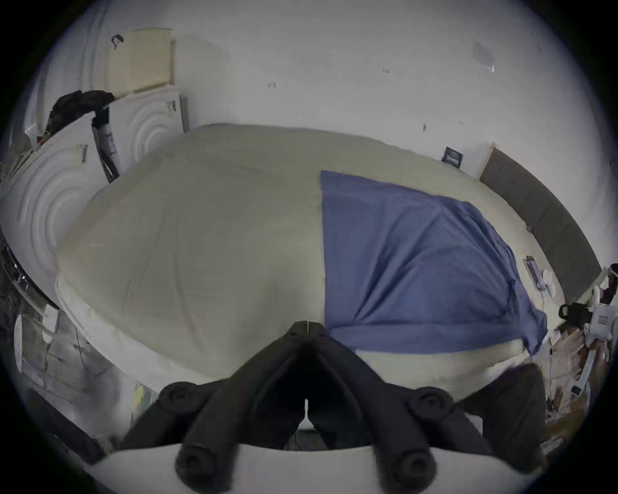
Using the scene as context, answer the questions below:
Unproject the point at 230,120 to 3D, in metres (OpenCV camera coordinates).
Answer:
(-0.512, -0.825, 0.923)

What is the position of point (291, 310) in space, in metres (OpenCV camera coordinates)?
(-0.022, 0.077, 0.214)

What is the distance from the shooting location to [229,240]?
0.893 ft

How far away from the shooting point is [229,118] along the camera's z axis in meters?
0.915

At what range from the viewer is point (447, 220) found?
1.212 ft

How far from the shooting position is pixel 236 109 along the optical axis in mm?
876

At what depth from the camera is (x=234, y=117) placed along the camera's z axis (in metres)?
0.911

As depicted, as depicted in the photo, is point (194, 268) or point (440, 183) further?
point (440, 183)

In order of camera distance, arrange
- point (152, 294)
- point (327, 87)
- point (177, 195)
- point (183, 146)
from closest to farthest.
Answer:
point (152, 294) → point (177, 195) → point (183, 146) → point (327, 87)

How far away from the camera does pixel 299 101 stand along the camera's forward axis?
0.839 m

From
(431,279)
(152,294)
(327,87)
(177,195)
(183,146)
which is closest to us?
(152,294)

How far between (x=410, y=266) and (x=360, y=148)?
0.649 metres

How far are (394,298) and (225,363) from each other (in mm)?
234

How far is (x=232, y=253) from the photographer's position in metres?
0.257

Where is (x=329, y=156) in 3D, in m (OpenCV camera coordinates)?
(0.068, -0.304, 0.559)

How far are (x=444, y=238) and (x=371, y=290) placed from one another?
241 millimetres

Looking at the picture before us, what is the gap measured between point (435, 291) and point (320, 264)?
19.9 centimetres

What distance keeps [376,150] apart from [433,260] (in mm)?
672

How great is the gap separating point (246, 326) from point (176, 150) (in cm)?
75.9

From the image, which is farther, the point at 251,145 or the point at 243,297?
the point at 251,145

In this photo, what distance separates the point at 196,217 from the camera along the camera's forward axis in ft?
0.984

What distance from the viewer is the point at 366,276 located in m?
0.257

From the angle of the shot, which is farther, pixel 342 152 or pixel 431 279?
pixel 342 152
